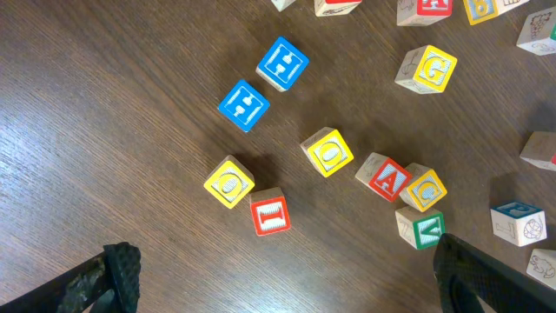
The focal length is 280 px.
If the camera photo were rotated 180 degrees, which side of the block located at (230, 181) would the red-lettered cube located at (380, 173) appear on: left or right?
left

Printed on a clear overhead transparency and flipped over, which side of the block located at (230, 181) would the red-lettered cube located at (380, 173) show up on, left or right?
left

